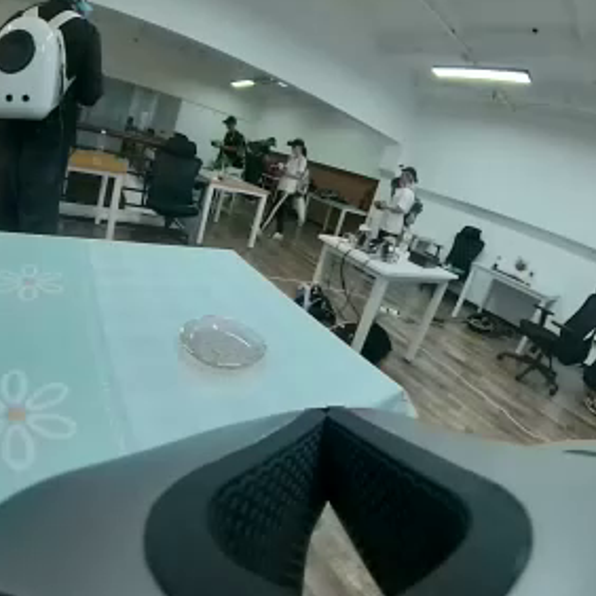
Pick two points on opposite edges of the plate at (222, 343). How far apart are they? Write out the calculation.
Actual size: about 15.4 cm
Opposite edges: (180, 342), (263, 342)
Size in the image = 263 - 180 = 83 px
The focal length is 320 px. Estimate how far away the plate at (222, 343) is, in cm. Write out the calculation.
Depth = focal length * actual size / size in the image = 320 * 15.4 / 83 = 59.4 cm
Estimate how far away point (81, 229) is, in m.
2.51
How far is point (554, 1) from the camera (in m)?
2.03
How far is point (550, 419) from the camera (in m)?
2.02
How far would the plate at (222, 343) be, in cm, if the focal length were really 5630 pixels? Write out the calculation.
Depth = focal length * actual size / size in the image = 5630 * 15.4 / 83 = 1044.6 cm
